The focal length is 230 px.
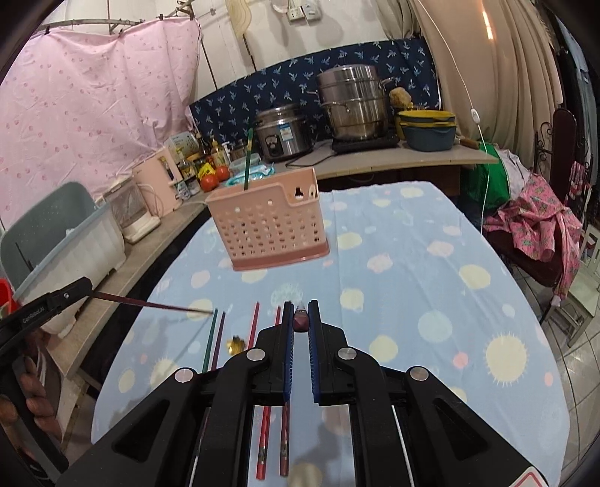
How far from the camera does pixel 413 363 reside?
213mm

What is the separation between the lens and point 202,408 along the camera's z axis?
0.199 ft

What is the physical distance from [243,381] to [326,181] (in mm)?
767

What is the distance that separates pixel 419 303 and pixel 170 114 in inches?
57.01

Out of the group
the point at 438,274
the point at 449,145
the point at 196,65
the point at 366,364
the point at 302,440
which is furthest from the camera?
the point at 196,65

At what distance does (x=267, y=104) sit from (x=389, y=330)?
1.301m

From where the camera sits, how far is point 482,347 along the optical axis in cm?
19.2

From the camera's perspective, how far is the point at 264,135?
3.192 ft

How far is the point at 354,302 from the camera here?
1.005 feet

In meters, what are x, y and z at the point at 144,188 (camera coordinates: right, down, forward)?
(-0.600, -0.241, 0.714)

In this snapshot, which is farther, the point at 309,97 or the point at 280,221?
the point at 309,97

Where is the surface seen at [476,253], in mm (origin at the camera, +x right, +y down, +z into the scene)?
(292, 3, 308)

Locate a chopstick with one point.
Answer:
[300,323]

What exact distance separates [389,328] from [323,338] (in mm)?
206

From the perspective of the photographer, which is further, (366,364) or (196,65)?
(196,65)

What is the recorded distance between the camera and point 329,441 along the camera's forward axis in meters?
0.169

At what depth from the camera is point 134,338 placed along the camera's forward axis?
1.120 feet

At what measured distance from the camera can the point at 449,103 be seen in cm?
80.8
